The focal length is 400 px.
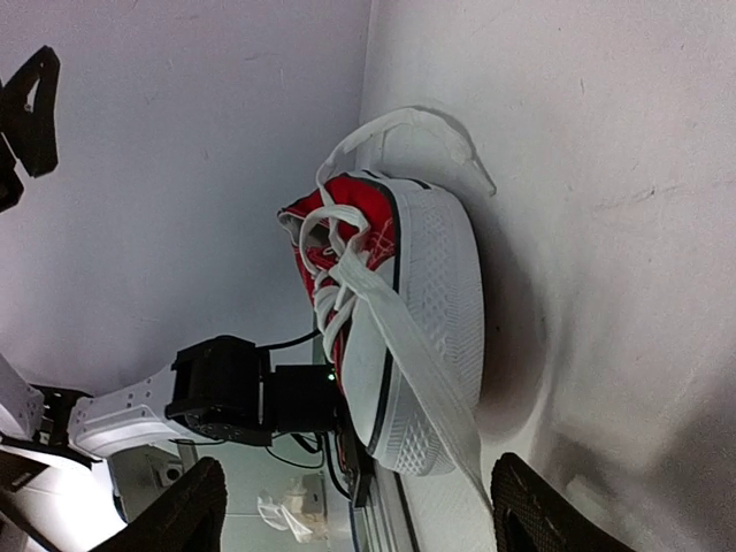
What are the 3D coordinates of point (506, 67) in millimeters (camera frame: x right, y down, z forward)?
(47, -67, 109)

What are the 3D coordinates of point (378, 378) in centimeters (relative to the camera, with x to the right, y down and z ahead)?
(0.5, 2.8, 10.7)

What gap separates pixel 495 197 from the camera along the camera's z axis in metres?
0.124

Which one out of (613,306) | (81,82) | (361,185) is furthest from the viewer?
(81,82)

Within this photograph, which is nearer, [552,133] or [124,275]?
[552,133]

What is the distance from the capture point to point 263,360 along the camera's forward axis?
343 millimetres

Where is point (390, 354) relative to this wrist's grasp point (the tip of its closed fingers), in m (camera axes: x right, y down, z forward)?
(0.006, -0.031, 0.008)

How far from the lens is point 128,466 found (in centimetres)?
52.9

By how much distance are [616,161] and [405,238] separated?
69 millimetres

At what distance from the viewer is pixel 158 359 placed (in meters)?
0.533

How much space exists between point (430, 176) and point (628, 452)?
150 mm

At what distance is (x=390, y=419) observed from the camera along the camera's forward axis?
4.00 inches

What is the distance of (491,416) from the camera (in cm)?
12.2

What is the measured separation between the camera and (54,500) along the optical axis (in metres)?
1.341

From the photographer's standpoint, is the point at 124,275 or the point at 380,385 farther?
the point at 124,275

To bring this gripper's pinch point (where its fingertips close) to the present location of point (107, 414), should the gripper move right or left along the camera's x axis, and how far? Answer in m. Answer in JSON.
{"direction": "left", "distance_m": 0.266}

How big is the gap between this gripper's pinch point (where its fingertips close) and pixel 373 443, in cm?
1.5

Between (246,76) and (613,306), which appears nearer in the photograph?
(613,306)

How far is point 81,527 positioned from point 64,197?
1970 millimetres

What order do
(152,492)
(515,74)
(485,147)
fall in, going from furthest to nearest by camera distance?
(152,492) > (485,147) > (515,74)

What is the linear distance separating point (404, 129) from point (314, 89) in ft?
0.656

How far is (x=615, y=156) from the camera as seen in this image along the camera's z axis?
69mm

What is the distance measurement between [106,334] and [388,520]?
0.484 meters

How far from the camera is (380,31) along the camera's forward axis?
285 mm

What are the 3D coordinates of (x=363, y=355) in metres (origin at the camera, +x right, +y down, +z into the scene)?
(0.001, 0.024, 0.119)

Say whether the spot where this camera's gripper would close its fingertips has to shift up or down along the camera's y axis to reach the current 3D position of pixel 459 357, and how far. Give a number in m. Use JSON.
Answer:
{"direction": "up", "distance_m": 0.030}

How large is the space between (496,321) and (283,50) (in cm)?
35.4
